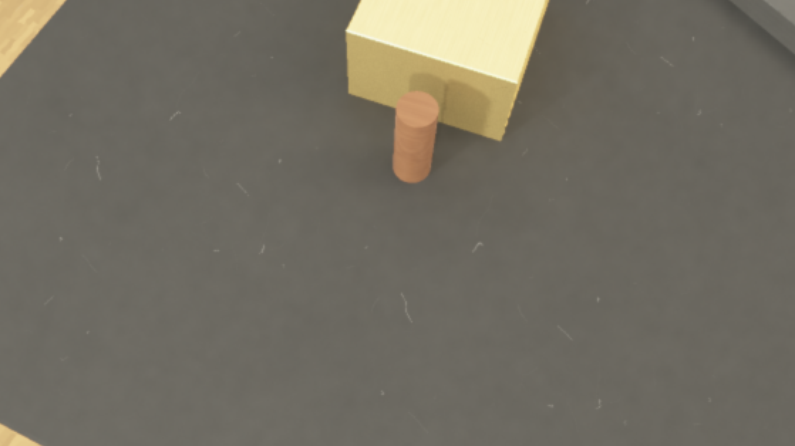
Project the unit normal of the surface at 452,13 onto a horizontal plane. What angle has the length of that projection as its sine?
0°

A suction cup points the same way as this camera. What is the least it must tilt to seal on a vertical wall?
66°

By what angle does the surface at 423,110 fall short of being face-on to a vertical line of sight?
0°

